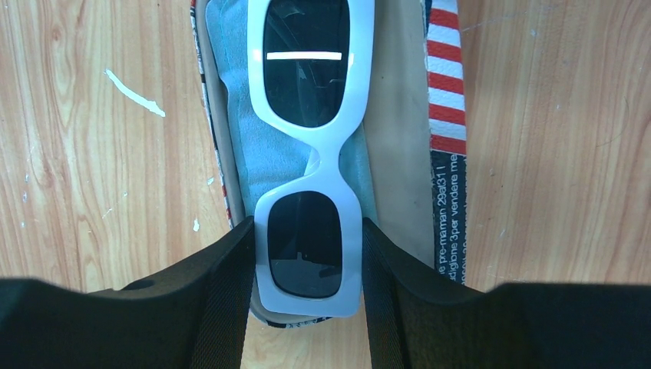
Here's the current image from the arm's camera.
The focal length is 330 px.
**Tell me the distance from the viewpoint to the surface at (450, 69).**
Around 8.8 cm

**How much distance separates the camera from the surface at (311, 25)?**
Around 11.7 cm

**Where along the depth axis is the surface at (127, 287), counting from the camera?**
Around 7.4 cm

**Is it the surface at (474, 14) or the surface at (447, 209) that's farther from the camera?**
The surface at (474, 14)

**Looking at this photo, what's the depth of the surface at (80, 264)?**
Around 18.5 cm

**Measure how far the surface at (474, 14) and the surface at (450, 69) are from each other.**
Around 7.9 cm

